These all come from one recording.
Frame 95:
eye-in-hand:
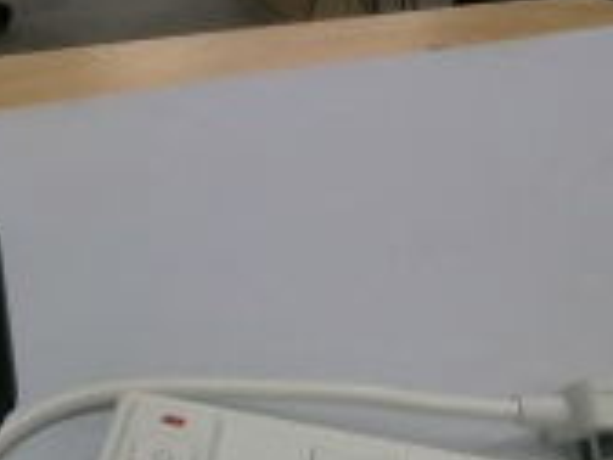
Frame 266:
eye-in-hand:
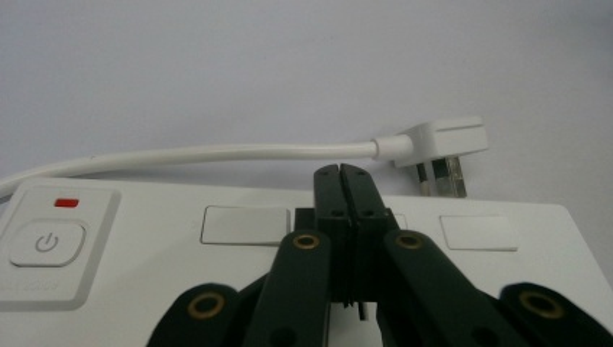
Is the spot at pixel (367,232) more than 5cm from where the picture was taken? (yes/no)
Yes.
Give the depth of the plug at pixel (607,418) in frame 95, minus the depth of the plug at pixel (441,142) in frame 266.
12.9cm.
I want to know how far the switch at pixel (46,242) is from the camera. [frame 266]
9.2cm.
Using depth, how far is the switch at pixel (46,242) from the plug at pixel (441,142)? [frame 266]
14.5cm.
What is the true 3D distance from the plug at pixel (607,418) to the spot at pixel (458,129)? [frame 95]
23.2cm.
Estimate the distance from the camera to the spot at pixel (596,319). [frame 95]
34.8cm.
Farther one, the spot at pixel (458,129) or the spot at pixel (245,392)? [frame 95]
The spot at pixel (458,129).
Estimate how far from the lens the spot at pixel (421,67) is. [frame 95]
51.9cm.
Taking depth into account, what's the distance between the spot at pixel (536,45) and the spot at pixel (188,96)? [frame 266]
27.7cm.
